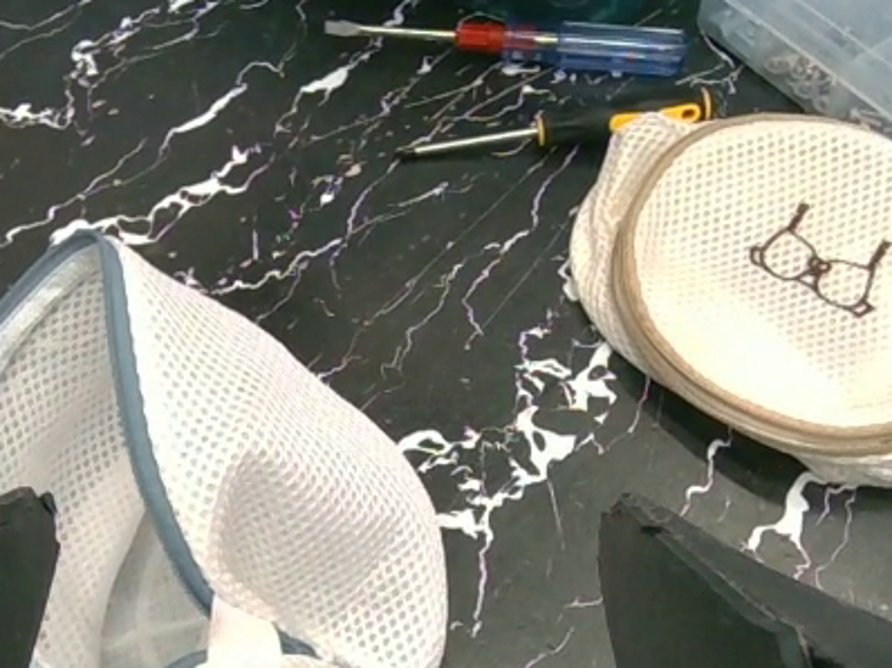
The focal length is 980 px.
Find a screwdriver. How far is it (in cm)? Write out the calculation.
Position in the image: (597, 50)
Edges: (325, 29), (685, 53)
Span in pixels = √((685 - 325)² + (53 - 29)²) = 361 px
Actual span ≈ 19.2 cm
Distance = focal length · actual span / span in pixels = 980 · 19.2 / 361 = 52.1 cm
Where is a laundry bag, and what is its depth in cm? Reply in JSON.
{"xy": [801, 285], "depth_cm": 41.7}
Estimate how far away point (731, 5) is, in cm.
49.3
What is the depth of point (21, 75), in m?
0.554
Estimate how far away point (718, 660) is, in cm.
10.0
